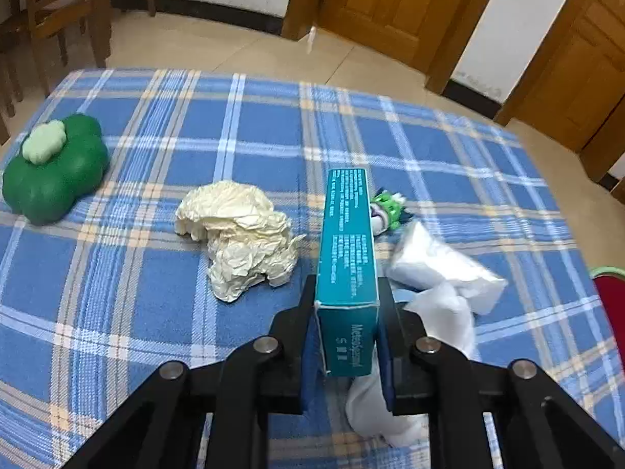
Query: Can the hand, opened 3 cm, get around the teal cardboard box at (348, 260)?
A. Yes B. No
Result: A
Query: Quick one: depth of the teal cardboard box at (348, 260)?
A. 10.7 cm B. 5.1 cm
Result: A
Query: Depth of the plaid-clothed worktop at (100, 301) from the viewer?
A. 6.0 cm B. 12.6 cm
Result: B
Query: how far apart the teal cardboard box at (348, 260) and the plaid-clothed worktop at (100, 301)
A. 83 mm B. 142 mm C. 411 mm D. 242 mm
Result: B
